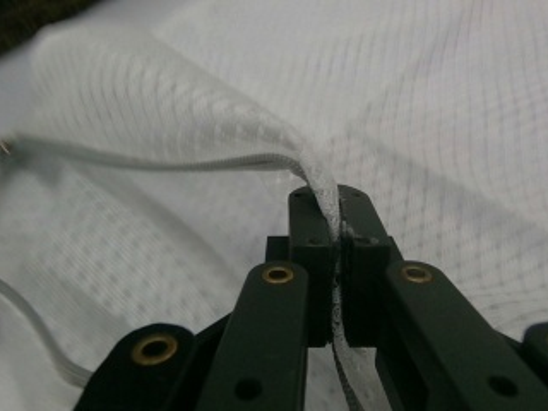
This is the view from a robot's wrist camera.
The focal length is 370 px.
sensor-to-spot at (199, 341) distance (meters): 0.063
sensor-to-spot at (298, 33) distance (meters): 0.200
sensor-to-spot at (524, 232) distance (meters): 0.118
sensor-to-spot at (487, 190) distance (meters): 0.129
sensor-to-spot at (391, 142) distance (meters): 0.147
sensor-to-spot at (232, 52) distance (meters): 0.200
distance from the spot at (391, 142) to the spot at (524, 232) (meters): 0.058
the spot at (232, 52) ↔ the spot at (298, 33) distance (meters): 0.037
